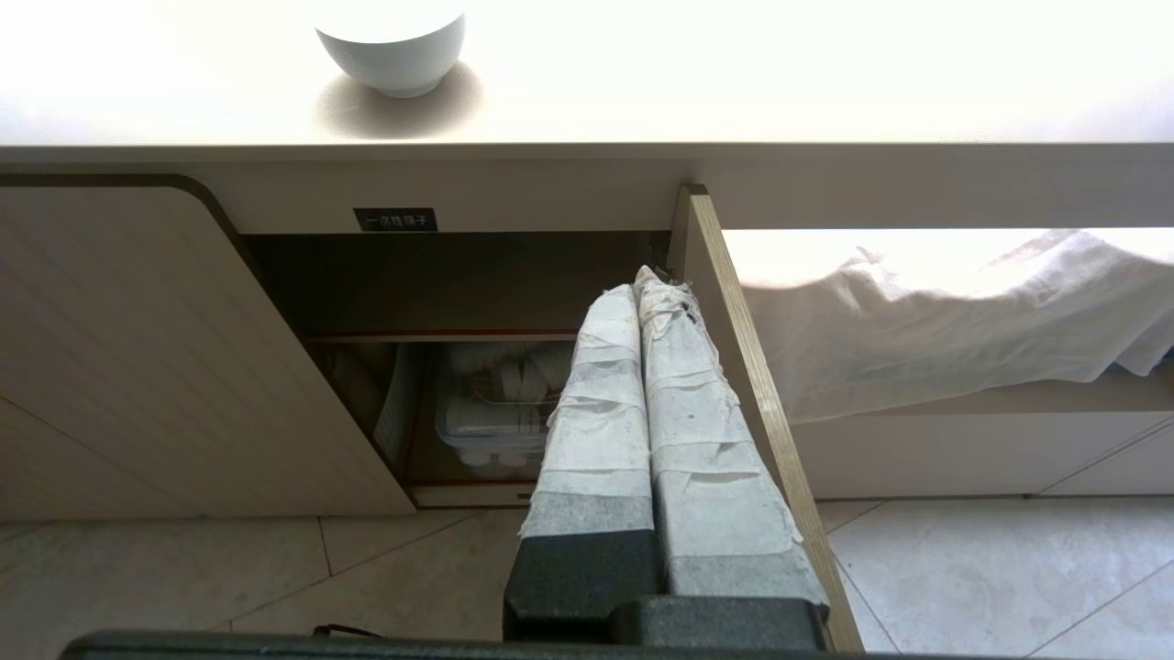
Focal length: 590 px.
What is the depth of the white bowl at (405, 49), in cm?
40.9
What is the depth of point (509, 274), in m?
0.916
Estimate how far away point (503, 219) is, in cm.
51.5
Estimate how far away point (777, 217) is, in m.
0.510
